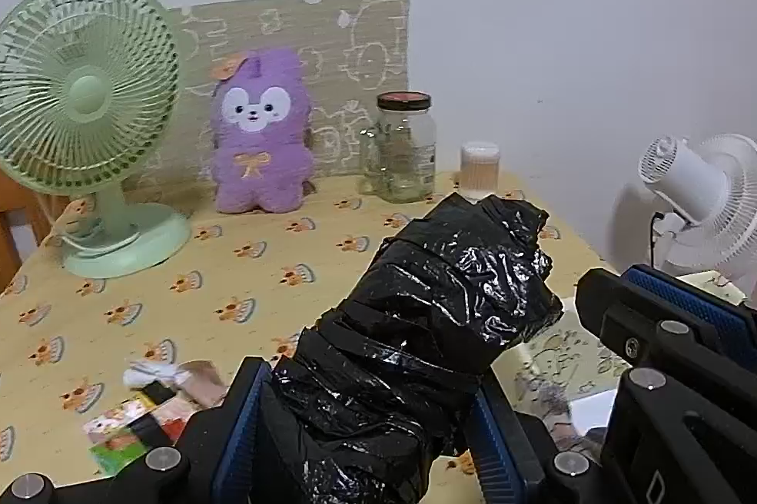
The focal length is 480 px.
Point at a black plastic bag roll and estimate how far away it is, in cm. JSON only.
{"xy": [372, 398], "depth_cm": 9.9}
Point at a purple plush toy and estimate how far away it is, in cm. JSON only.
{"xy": [261, 162], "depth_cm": 59.2}
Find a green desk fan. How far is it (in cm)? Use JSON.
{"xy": [78, 75], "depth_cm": 35.1}
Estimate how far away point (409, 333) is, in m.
0.103
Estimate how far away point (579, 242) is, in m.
0.534
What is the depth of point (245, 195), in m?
0.608
